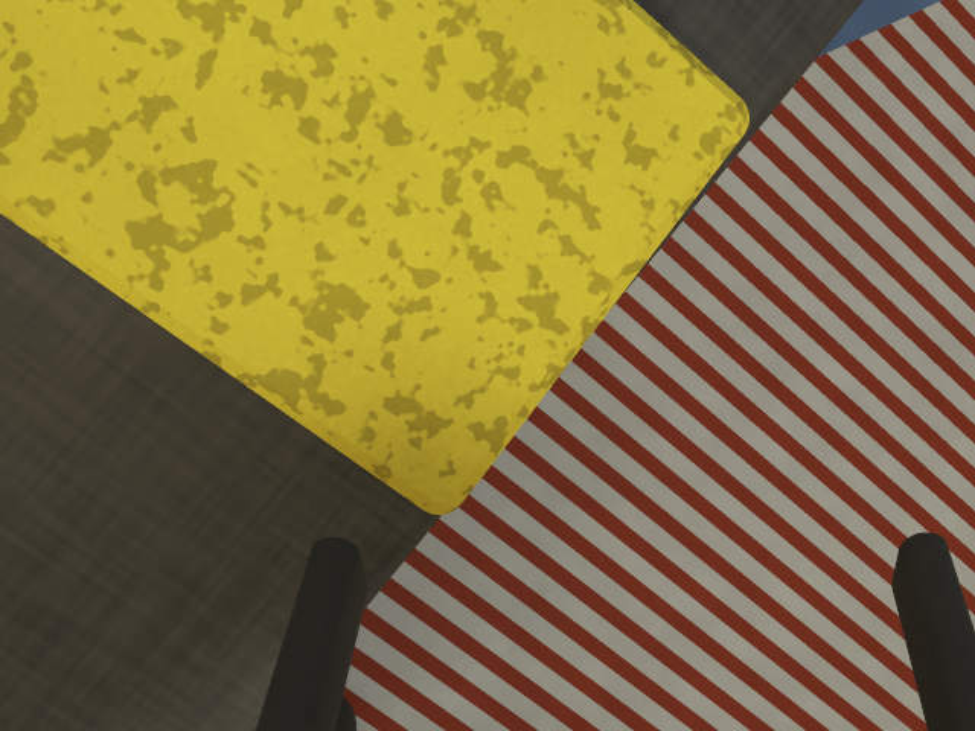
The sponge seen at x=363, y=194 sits 6 cm from the gripper's fingertips.
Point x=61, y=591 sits 9 cm from the gripper's fingertips.
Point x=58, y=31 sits 9 cm from the gripper's fingertips.
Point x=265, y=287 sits 6 cm from the gripper's fingertips.
